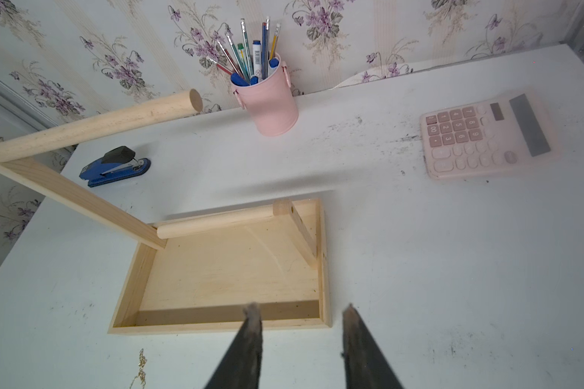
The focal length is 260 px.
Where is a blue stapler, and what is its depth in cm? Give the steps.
Position in the image: (119, 166)
Endpoints: (110, 150), (118, 180)
Size in the image = √((118 - 110)² + (180 - 150)²) = 31 px
Real size ≈ 6.4 cm
Depth = focal length × real size / size in the image = 260 × 6.4 / 31 = 53.7 cm
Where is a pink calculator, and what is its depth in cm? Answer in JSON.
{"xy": [495, 136], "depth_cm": 35.1}
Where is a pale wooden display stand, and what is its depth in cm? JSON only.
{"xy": [215, 262], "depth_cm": 39.5}
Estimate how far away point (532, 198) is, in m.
0.321
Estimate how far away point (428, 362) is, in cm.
26.7
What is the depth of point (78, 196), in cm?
31.3
